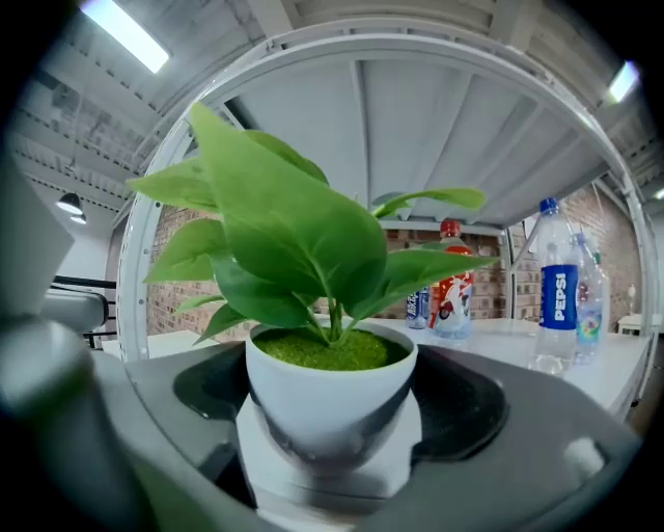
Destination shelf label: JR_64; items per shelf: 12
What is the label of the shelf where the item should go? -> JR_64
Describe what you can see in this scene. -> A leafy green plant in a white container sits close to the camera, between the dark pads of a grey gripper. Behind it, several plastic bottles stand on a white surface inside a white metal frame. There is a brick wall in the background and bright lights on the ceiling.
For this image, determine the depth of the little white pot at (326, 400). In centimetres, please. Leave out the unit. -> 4.5
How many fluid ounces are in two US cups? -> There are 16 US fluid ounces in two US cups.
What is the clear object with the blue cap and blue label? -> It is a plastic Pepsi bottle.
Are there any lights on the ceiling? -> Yes, there are.
